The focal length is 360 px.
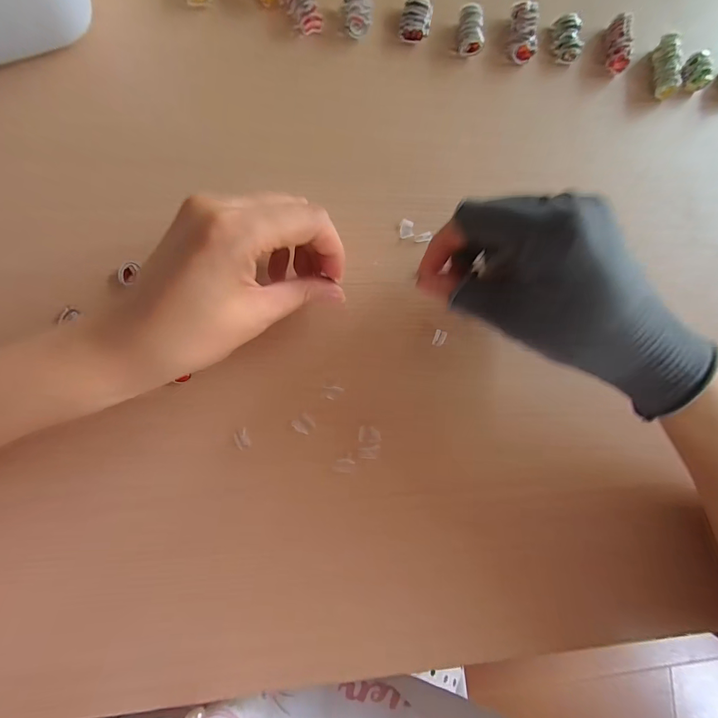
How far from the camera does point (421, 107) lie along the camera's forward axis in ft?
0.837

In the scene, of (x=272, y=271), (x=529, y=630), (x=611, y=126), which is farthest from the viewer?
(x=611, y=126)

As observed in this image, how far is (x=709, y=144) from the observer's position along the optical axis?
0.916 feet

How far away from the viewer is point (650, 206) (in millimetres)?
267

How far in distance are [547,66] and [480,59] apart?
0.052m

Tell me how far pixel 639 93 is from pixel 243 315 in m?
0.339

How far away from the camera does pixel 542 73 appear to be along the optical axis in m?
0.265

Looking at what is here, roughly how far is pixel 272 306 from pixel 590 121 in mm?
272

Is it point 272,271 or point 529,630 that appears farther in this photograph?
point 529,630

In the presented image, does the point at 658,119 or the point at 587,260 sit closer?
the point at 587,260

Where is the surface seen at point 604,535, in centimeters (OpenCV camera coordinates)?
(16.9, 12.2, 25.0)

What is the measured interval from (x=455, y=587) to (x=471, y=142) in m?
0.310

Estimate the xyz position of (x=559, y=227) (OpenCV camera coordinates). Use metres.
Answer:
(0.088, -0.057, 0.158)

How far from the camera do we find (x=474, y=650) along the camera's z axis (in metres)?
0.241

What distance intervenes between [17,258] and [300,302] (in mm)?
225

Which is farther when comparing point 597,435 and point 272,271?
point 597,435

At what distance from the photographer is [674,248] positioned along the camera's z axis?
10.43 inches

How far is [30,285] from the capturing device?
0.881 ft

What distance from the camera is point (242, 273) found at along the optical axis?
0.526 feet

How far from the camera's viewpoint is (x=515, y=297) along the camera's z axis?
0.187 meters

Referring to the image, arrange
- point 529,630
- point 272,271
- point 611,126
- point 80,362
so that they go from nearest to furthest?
point 80,362
point 272,271
point 529,630
point 611,126

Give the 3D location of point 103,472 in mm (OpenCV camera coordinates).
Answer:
(-139, 62, 198)

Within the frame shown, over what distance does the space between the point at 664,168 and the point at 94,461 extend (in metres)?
0.429
